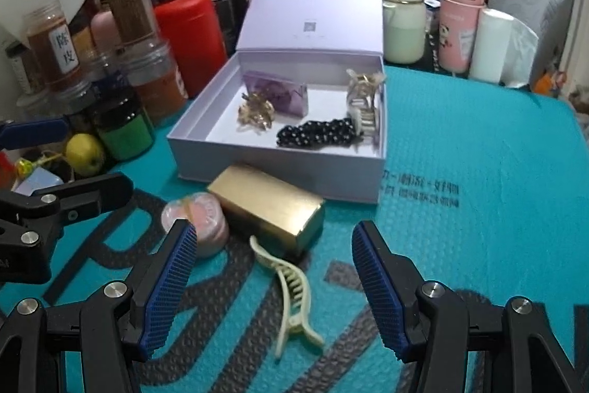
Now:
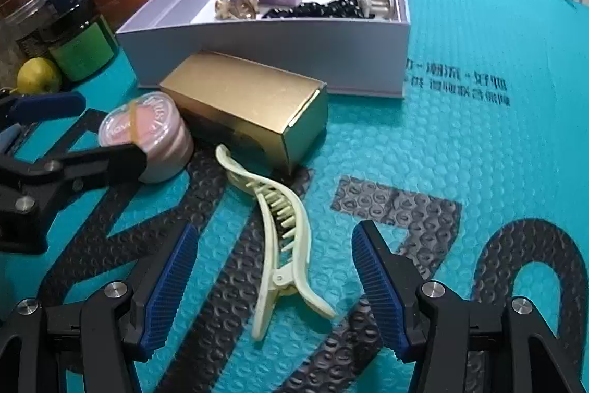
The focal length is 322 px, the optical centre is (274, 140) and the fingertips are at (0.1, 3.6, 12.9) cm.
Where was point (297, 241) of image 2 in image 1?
[303, 299]
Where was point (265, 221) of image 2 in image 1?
[283, 287]
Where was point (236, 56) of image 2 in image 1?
[262, 170]
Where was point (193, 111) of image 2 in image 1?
[231, 210]
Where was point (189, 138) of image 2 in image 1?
[227, 227]
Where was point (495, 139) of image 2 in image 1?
[441, 234]
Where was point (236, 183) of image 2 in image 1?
[262, 262]
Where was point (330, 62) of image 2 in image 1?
[327, 179]
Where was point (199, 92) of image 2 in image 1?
[238, 199]
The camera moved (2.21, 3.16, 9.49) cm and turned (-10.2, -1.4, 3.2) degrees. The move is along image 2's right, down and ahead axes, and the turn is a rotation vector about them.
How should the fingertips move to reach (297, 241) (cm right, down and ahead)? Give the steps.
Same point in image 1: (303, 299)
Lens distortion: too large to triangulate
Depth ≈ 13.6 cm
Right of the camera = (x - centre x) · depth / focal length = (297 - 274) · 13.6 / 322 = 1.0 cm
Down from the camera = (y - centre y) · depth / focal length = (241 - 140) · 13.6 / 322 = 4.3 cm
From the fingertips = (right, down, depth) - fingertips = (1.0, 4.3, 13.6) - (0.1, 3.6, 12.9) = (0.9, 0.7, 0.7) cm
If I closed now, would that point be between the fingertips? yes
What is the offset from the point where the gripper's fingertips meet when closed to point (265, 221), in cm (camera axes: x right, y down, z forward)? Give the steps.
Same point in image 1: (283, 287)
Lens distortion: too large to triangulate
Depth ≈ 14.8 cm
Right of the camera = (x - centre x) · depth / focal length = (265 - 274) · 14.8 / 322 = -0.4 cm
Down from the camera = (y - centre y) · depth / focal length = (221 - 140) · 14.8 / 322 = 3.7 cm
From the fingertips = (right, down, depth) - fingertips = (-0.4, 3.7, 14.8) - (0.1, 3.6, 12.9) = (-0.5, 0.1, 1.9) cm
If I closed now, would that point be between the fingertips? no
